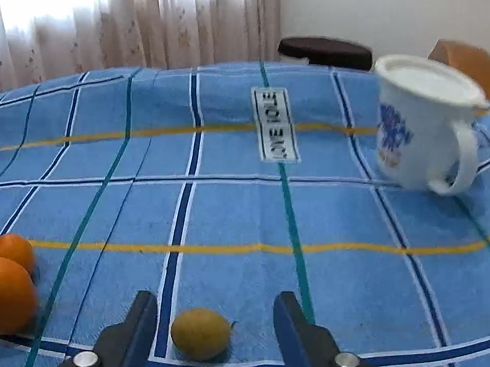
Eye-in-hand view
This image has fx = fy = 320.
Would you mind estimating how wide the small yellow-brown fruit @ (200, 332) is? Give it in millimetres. 28 millimetres
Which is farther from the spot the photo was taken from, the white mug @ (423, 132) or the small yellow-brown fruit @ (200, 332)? the white mug
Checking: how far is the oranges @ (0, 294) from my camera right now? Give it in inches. 5.3 inches
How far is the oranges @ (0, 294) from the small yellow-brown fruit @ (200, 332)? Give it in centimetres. 10.8 centimetres
